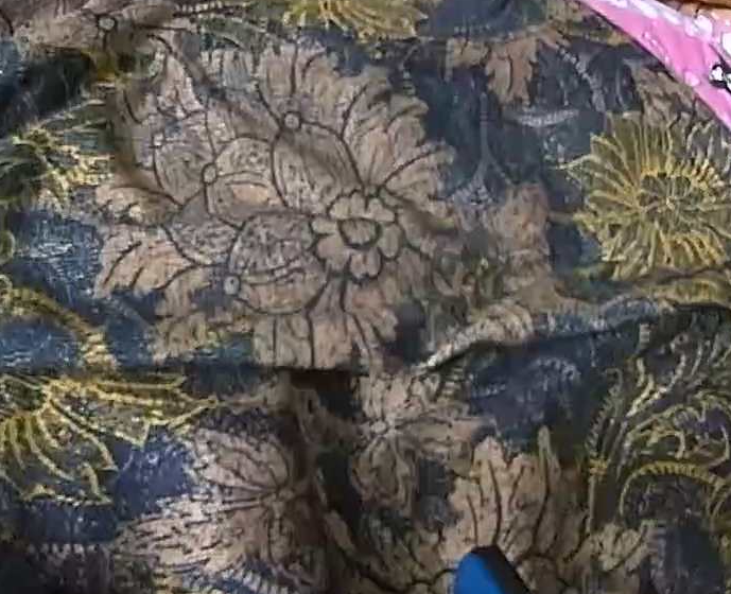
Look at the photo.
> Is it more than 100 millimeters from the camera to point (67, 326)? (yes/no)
yes
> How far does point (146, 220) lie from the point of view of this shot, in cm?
approx. 18.7 centimeters
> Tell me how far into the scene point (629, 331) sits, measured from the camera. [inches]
approx. 7.8 inches
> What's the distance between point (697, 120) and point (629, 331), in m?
approx. 0.137 meters
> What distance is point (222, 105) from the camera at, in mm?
approx. 210 millimeters
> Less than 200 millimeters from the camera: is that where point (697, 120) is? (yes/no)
no
